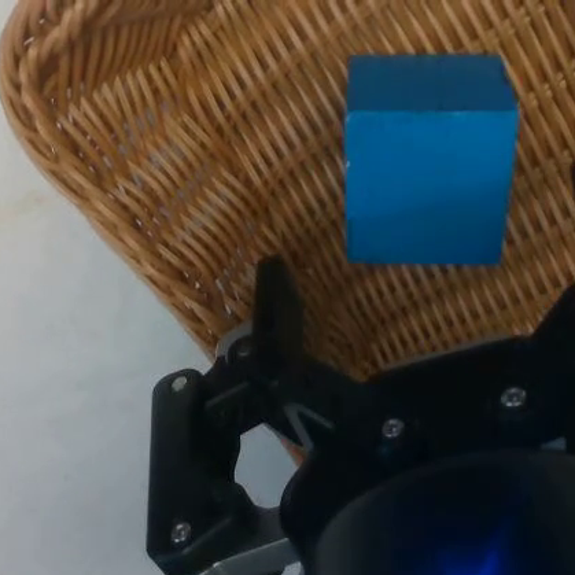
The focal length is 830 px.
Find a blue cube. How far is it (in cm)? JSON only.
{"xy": [430, 133], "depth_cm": 23.9}
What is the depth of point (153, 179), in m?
0.273
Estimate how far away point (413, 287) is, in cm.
33.0
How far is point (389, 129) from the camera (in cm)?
23.8
